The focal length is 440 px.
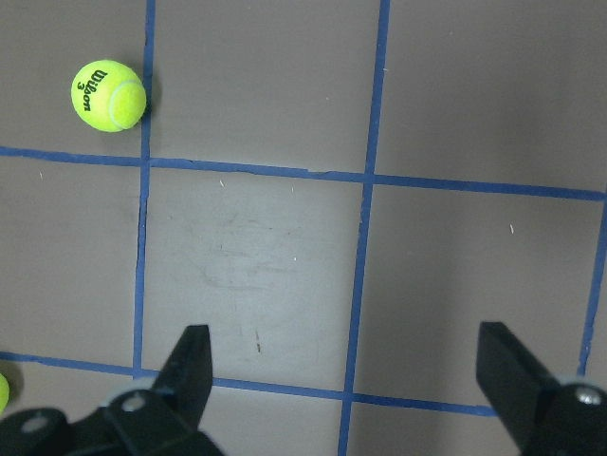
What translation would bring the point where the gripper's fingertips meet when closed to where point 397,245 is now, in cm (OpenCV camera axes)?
(7.8, -1.9, 30.0)

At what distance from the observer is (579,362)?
457mm

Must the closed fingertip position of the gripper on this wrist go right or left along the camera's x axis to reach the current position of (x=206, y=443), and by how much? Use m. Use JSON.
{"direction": "left", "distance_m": 0.030}

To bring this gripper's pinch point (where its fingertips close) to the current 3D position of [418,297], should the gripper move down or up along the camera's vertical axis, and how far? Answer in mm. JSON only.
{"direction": "down", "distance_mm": 36}

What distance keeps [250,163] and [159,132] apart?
102mm

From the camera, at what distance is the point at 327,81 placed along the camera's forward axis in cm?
44.7

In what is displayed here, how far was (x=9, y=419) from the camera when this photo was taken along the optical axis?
94 mm

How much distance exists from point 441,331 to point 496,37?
29.8cm

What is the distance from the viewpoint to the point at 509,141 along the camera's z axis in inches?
17.29

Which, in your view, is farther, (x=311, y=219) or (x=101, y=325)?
(x=101, y=325)

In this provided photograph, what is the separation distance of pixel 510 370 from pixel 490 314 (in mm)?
370

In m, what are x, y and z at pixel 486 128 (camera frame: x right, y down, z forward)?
(0.173, -0.097, 0.440)

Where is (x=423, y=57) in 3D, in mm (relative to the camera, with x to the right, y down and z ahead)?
(110, -166, 437)

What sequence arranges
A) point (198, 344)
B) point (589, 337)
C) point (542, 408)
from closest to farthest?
point (542, 408) < point (198, 344) < point (589, 337)

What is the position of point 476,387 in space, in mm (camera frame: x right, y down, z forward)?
(175, 170, 469)

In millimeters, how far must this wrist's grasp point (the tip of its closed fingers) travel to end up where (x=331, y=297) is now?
314

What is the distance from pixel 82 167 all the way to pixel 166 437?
1.523 ft

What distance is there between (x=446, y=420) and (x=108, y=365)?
37.9cm

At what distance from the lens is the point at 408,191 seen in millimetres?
452

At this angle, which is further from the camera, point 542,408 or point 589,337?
point 589,337

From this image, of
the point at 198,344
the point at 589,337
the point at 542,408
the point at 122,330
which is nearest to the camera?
the point at 542,408

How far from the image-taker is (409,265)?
1.511ft

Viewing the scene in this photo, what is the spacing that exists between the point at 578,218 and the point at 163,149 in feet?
1.409

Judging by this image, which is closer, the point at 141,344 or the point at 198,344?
the point at 198,344

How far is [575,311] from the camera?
45.2 cm

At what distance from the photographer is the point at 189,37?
0.454 m

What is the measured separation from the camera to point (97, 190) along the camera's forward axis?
0.480 m
